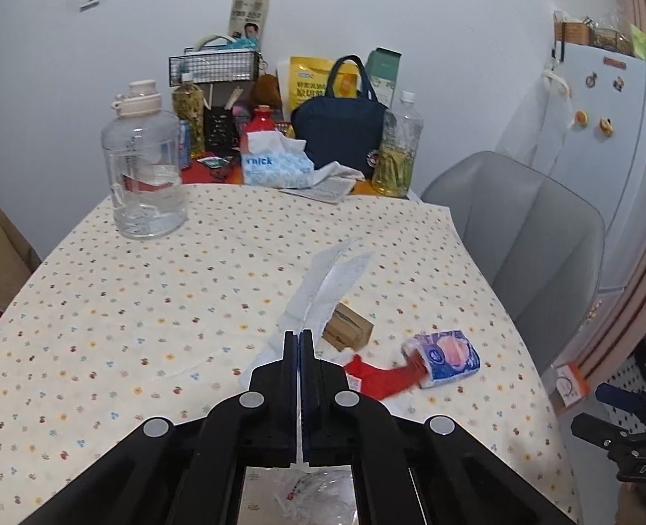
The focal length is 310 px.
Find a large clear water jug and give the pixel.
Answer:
(145,168)

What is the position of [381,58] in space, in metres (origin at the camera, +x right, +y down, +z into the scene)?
(0.193, -0.616, 0.771)

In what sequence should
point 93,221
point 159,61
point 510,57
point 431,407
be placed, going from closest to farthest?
1. point 431,407
2. point 93,221
3. point 159,61
4. point 510,57

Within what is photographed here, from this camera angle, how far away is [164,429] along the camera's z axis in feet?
0.20

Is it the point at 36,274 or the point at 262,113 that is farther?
the point at 262,113

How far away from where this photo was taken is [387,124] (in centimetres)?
58.7

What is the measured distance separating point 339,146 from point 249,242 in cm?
36.1

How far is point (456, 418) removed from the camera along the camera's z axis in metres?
0.24

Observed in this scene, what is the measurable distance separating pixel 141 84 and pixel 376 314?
42.3 cm

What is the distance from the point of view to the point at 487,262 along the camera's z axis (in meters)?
0.65

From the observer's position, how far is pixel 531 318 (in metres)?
0.54

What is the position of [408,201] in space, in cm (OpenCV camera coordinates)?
(17.7, -12.6, 60.9)

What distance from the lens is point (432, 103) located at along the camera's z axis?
3.046 ft

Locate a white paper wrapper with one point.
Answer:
(330,282)

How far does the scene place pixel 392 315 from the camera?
343 millimetres

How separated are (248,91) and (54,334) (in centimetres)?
80.7

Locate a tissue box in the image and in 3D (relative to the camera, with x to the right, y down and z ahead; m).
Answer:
(274, 165), at (-0.091, -0.186, 0.563)

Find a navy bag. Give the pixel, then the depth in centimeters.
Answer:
(337,128), 63.8 centimeters

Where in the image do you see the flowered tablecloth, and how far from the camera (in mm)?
[95, 317], 264 mm

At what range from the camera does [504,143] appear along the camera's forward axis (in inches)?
39.61

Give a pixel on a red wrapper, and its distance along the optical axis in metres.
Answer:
(377, 377), 0.265 metres

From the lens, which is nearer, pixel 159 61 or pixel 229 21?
pixel 229 21

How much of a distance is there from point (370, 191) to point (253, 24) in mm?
604
